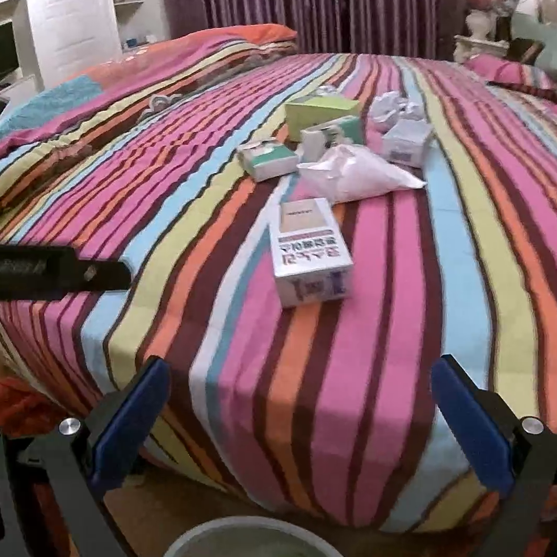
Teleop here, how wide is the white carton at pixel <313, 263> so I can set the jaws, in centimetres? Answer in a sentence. In reality, the white carton at pixel <313, 263> is 4.5 centimetres wide.
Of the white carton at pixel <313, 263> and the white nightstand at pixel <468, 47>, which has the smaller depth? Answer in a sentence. In the depth comparison of the white carton at pixel <313, 263> and the white nightstand at pixel <468, 47>, the closer one is the white carton.
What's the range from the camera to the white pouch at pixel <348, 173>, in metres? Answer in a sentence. The z-distance from the camera to the white pouch at pixel <348, 173> is 0.268 metres.
